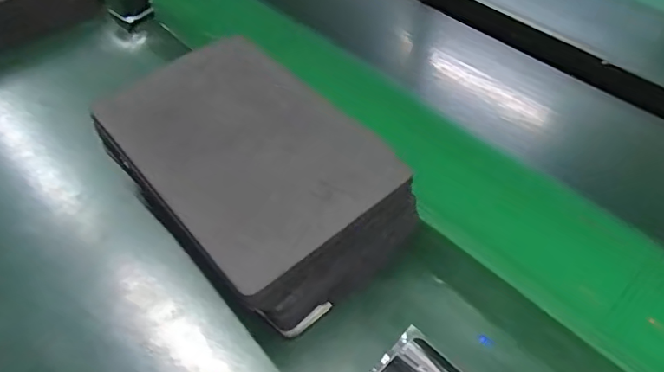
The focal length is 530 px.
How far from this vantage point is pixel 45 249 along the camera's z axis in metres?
0.495

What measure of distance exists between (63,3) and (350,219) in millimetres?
679

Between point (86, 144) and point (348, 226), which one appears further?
point (86, 144)

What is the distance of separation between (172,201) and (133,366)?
13.9cm

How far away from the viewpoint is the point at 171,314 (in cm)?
43.6

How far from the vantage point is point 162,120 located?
44.4 centimetres

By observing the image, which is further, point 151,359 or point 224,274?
point 151,359

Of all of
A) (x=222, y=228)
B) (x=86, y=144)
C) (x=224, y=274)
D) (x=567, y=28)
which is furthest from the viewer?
(x=567, y=28)

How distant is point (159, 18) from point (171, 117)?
0.283 metres

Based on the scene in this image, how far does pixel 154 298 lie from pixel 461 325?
25.8 centimetres

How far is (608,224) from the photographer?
590 millimetres

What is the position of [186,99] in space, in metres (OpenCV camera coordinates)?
(-0.131, -0.078, 0.473)

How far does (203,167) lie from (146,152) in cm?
4.4

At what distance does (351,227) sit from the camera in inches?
14.64

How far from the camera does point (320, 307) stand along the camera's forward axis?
414mm

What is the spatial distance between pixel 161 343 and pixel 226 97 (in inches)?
8.63

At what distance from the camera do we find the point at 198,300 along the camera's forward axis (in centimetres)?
43.8

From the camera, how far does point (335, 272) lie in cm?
39.7

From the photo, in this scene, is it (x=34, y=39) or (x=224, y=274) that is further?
(x=34, y=39)

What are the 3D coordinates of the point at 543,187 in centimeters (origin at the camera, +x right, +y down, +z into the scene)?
(24.7, 0.2, 61.3)

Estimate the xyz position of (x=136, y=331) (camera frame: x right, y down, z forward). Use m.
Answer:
(-0.162, 0.121, 0.435)

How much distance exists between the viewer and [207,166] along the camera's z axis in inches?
16.47

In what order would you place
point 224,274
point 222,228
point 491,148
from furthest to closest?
point 491,148
point 222,228
point 224,274
